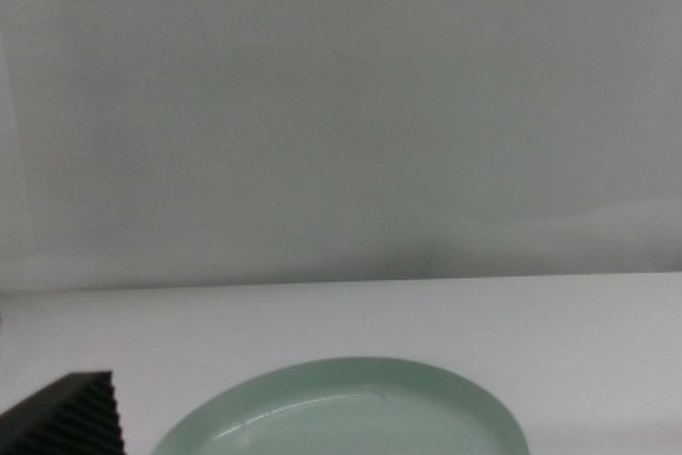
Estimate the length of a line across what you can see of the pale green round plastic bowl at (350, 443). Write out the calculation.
Actual span: about 18.4 cm
Edges: (159, 443), (525, 443)
Span in the image = 525 - 159 = 366 px
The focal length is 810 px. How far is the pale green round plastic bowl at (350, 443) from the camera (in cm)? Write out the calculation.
Depth = focal length * actual span / span in the image = 810 * 18.4 / 366 = 40.7 cm
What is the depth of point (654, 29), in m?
0.570
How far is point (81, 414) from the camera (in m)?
0.104
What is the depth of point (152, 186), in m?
0.588
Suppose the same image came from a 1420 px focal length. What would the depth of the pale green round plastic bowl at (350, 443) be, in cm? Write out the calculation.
Depth = focal length * actual span / span in the image = 1420 * 18.4 / 366 = 71.4 cm
